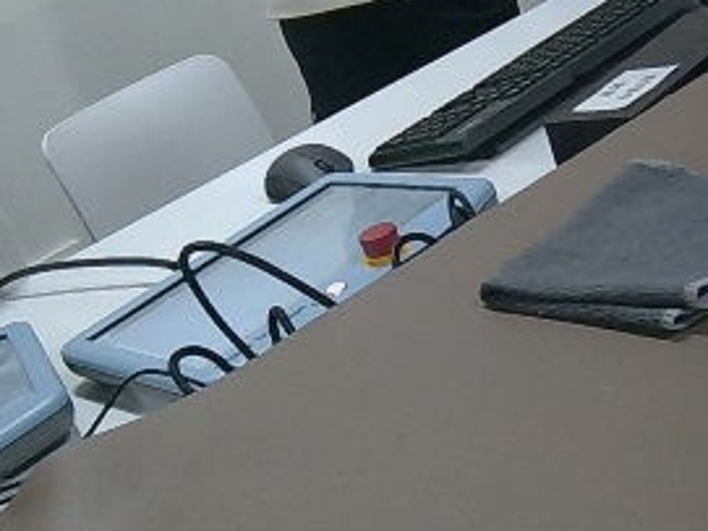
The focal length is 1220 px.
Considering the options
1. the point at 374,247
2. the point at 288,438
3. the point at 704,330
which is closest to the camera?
the point at 704,330

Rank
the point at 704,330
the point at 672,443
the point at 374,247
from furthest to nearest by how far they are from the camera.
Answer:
1. the point at 374,247
2. the point at 704,330
3. the point at 672,443

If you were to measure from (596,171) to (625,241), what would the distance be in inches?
5.36

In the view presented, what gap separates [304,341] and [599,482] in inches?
8.88

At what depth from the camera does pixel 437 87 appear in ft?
4.478

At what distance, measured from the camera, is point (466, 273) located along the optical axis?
605 millimetres

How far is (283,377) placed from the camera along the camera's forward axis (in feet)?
1.863

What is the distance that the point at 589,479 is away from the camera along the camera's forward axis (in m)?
0.406

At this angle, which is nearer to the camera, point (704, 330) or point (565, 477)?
point (565, 477)

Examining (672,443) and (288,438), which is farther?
(288,438)

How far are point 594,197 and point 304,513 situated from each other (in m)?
0.237

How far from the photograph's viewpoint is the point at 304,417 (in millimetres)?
524

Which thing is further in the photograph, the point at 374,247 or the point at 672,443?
the point at 374,247

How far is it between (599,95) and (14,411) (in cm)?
48.0

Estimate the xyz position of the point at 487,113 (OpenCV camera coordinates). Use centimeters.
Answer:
(12.1, -13.7, 110.6)

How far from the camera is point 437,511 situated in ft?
1.382

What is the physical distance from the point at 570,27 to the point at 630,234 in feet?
2.645

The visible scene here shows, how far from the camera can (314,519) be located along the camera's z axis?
44.7cm

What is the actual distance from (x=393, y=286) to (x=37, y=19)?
1.966 meters

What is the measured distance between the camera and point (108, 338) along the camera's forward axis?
0.916 m

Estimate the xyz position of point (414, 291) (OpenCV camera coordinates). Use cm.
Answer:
(3.0, 1.3, 60.7)

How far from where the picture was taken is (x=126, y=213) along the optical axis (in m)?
1.761

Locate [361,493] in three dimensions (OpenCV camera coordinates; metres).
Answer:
(0.003, 0.085, 0.452)
